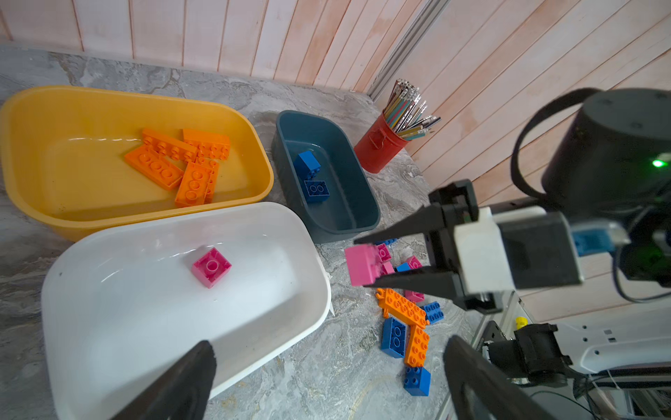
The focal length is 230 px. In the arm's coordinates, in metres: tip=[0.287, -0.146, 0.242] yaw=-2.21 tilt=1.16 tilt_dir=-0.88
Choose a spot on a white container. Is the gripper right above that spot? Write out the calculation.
White container: pixel (129, 309)
Where the gripper would land: (237, 381)
Offset right in the picture ≈ -0.109 m
Offset up in the picture ≈ 0.058 m
Picture right, in the arm's axes = (cos(yaw), sin(yaw)) = (cos(-2.21), sin(-2.21)) = (-0.597, -0.803)
Picture up, in the arm's axes = (-sin(yaw), cos(yaw)) = (0.803, -0.597)
Move = offset right × picture right + offset up × picture up = -0.109 × (-0.597, -0.803) + 0.058 × (0.803, -0.597) = (0.112, 0.053) m
Goal = tip + move = (0.287, -0.146) + (0.112, 0.053) = (0.399, -0.093) m
Length of the move = √(0.112² + 0.053²) = 0.124 m
Lined up (within 0.02 m)? 0.124 ≥ 0.02, so no
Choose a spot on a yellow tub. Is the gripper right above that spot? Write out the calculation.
Yellow tub: pixel (71, 130)
Where the gripper would land: (237, 381)
Offset right in the picture ≈ -0.233 m
Offset up in the picture ≈ 0.228 m
Picture right, in the arm's axes = (cos(yaw), sin(yaw)) = (cos(-2.21), sin(-2.21)) = (-0.597, -0.803)
Picture up, in the arm's axes = (-sin(yaw), cos(yaw)) = (0.803, -0.597)
Move = offset right × picture right + offset up × picture up = -0.233 × (-0.597, -0.803) + 0.228 × (0.803, -0.597) = (0.322, 0.051) m
Goal = tip + move = (0.287, -0.146) + (0.322, 0.051) = (0.609, -0.095) m
Length of the move = √(0.322² + 0.051²) = 0.326 m
Lined up (within 0.02 m)? 0.326 ≥ 0.02, so no
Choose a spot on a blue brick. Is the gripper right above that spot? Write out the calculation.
Blue brick: pixel (418, 377)
Where the gripper would land: (237, 381)
Offset right in the picture ≈ 0.278 m
Offset up in the picture ≈ 0.013 m
Picture right, in the arm's axes = (cos(yaw), sin(yaw)) = (cos(-2.21), sin(-2.21)) = (-0.597, -0.803)
Picture up, in the arm's axes = (-sin(yaw), cos(yaw)) = (0.803, -0.597)
Move = offset right × picture right + offset up × picture up = 0.278 × (-0.597, -0.803) + 0.013 × (0.803, -0.597) = (-0.156, -0.231) m
Goal = tip + move = (0.287, -0.146) + (-0.156, -0.231) = (0.131, -0.377) m
Length of the move = √((-0.156)² + (-0.231)²) = 0.279 m
Lined up (within 0.02 m)? 0.279 ≥ 0.02, so no
